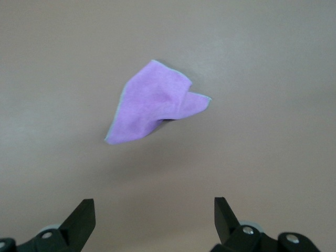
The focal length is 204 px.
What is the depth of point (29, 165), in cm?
52.2
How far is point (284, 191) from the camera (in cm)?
51.3
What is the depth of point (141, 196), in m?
0.525
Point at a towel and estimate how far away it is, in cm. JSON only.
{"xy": [155, 102], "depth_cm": 48.4}
